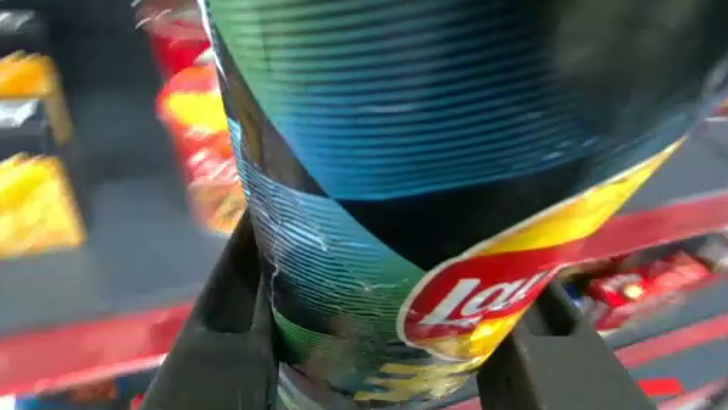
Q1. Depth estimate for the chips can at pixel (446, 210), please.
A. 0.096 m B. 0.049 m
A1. B.

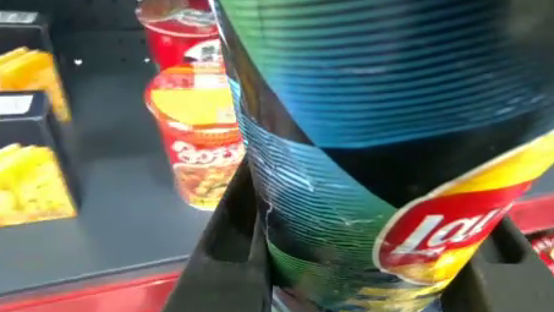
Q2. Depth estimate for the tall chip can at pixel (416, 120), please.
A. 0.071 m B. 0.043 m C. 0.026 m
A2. B.

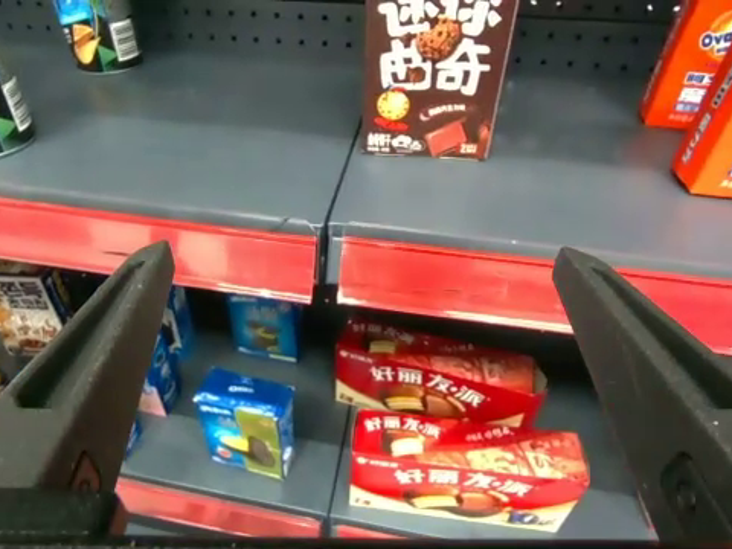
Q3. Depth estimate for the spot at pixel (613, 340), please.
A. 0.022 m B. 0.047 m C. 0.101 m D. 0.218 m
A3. C.

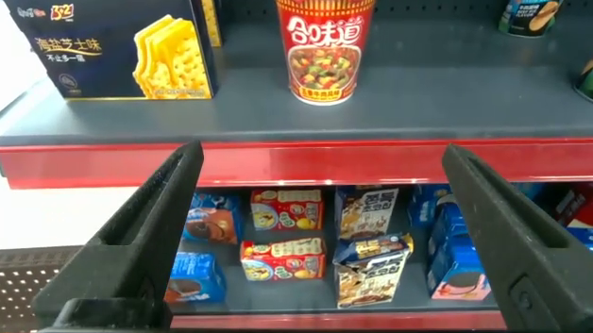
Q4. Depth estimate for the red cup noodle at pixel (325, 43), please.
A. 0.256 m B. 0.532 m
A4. A.

